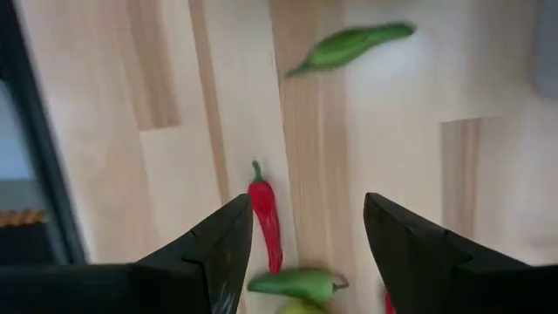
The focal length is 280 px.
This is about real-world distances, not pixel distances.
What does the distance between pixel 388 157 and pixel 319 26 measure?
0.269 ft

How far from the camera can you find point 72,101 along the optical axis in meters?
0.17

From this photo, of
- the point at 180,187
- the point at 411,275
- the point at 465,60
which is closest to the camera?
the point at 411,275

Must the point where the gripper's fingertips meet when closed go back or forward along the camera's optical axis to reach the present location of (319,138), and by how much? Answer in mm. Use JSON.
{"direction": "forward", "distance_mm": 54}

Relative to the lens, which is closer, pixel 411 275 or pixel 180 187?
pixel 411 275

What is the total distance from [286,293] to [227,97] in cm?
12.3

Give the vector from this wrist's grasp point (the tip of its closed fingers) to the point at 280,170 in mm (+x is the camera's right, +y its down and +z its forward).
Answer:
(-12, -11, 59)

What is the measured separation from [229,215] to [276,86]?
9.4cm

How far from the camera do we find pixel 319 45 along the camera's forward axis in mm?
148

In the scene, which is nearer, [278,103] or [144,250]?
[278,103]

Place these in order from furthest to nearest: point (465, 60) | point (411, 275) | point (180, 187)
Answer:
point (180, 187) > point (465, 60) > point (411, 275)

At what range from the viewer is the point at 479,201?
16.5cm

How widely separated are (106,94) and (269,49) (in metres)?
0.10

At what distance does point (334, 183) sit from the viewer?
168 mm

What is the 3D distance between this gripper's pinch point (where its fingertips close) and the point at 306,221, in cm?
6.8

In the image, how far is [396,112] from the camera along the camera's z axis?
15.8 cm

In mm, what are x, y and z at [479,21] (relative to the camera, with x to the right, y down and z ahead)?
(102, -71, 146)

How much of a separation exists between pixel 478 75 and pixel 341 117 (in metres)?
0.08

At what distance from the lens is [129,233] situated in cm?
18.4

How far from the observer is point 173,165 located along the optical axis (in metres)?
0.17

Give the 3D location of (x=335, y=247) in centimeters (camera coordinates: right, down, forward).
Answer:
(3.3, 5.6, 17.7)

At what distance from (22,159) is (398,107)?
0.23 m

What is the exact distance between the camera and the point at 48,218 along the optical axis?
185 millimetres

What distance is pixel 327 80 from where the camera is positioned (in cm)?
15.6

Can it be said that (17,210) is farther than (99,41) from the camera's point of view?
Yes

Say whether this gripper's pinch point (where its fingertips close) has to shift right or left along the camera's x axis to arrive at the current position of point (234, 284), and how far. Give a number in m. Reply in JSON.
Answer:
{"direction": "left", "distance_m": 0.024}

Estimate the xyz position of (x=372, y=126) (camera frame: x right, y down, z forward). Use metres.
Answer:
(0.051, -0.018, 0.160)
